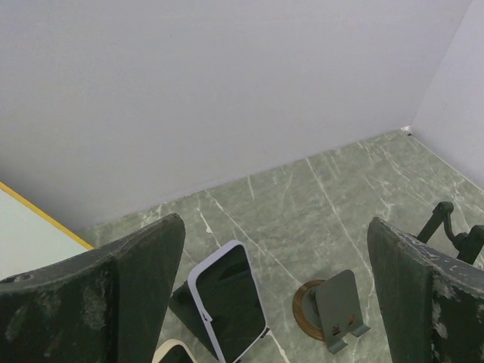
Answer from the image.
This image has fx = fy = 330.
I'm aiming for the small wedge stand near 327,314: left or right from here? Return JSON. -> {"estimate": "right"}
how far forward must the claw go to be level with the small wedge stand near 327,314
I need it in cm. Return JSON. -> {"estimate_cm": 6.0}
